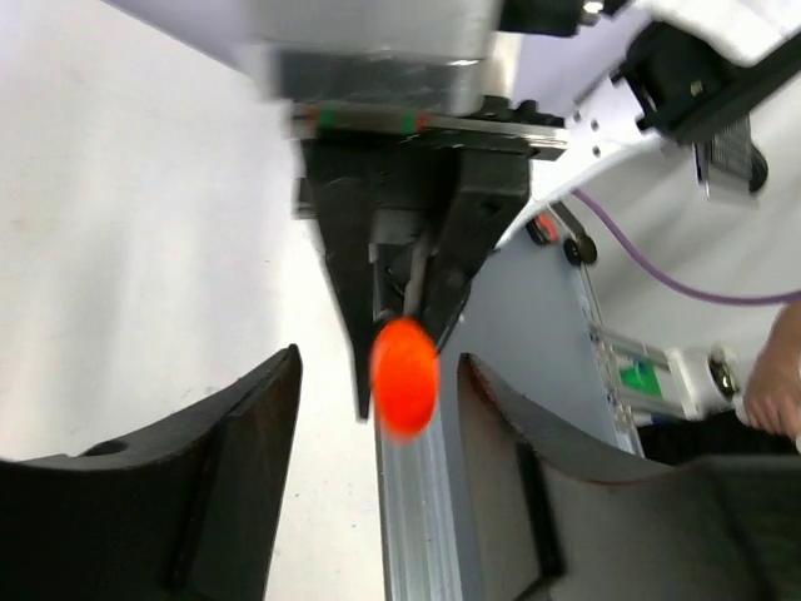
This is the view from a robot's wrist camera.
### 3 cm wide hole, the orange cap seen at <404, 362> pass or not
Yep

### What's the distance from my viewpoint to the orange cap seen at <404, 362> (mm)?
125 mm.

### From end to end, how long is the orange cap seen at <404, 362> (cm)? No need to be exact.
3 cm or so.

